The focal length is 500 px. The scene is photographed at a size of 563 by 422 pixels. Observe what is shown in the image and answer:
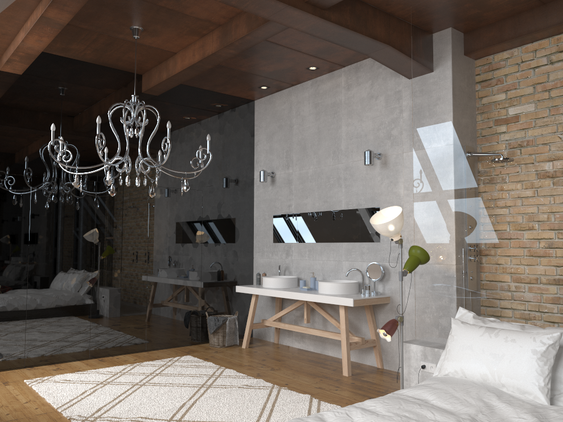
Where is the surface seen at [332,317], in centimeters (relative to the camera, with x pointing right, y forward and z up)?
(56, 551, -116)

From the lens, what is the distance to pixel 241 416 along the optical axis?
12.2 ft

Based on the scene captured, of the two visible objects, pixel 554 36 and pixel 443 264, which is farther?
pixel 443 264

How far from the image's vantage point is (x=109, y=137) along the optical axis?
590 cm

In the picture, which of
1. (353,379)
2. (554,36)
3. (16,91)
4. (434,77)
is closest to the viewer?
(554,36)

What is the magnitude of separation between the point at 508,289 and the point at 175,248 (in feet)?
13.2

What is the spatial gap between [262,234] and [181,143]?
1.65m

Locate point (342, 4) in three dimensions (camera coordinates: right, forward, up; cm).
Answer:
(50, 416, 170)

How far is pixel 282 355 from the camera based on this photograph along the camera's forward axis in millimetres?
5853

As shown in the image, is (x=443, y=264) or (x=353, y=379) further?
(x=353, y=379)

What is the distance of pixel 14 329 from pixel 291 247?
3.24 metres

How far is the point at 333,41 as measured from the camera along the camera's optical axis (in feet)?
14.5

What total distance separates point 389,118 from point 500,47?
5.50 ft

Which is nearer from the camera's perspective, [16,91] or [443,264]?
[443,264]

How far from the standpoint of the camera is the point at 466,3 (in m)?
4.00

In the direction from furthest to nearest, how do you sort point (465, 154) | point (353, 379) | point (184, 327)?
point (184, 327) → point (353, 379) → point (465, 154)

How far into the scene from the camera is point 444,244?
13.3 feet

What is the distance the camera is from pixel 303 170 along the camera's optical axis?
6.38 meters

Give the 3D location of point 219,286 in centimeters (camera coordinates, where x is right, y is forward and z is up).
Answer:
(-83, 674, -101)

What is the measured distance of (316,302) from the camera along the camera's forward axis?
6.07m

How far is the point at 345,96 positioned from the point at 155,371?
3653 millimetres

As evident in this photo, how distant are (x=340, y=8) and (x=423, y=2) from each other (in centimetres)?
77

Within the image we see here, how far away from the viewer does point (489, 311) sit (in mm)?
3729
